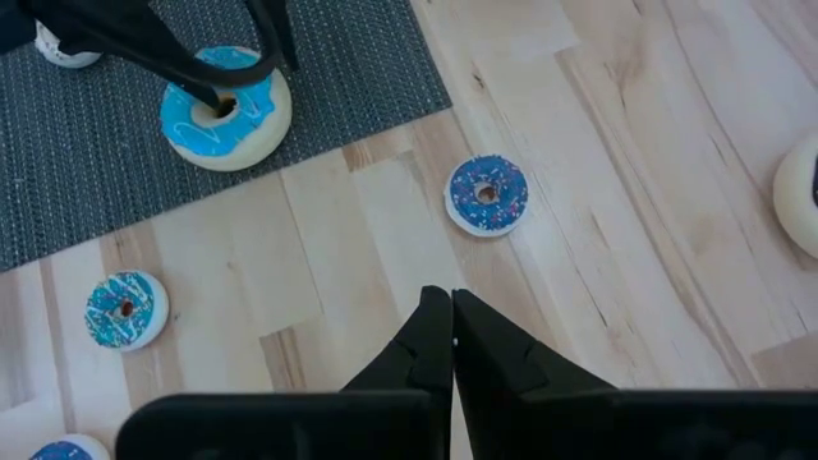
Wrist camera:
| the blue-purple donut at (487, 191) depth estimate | 24.5 cm |
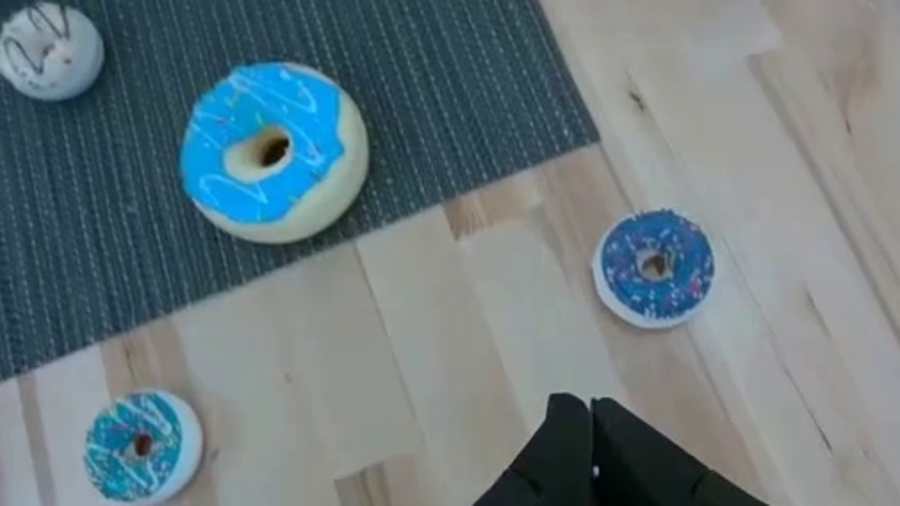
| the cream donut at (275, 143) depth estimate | 26.3 cm |
